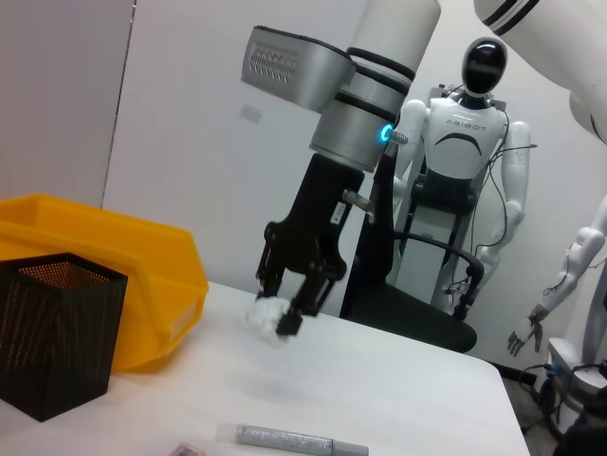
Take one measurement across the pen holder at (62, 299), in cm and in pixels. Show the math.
Physical size ≈ 13.5 cm
Opposite edges: (63, 254), (63, 411)
Size in pixels = 411 - 254 = 157 px
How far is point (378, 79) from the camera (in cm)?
44.9
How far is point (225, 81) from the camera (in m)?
0.86
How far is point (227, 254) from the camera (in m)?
0.92
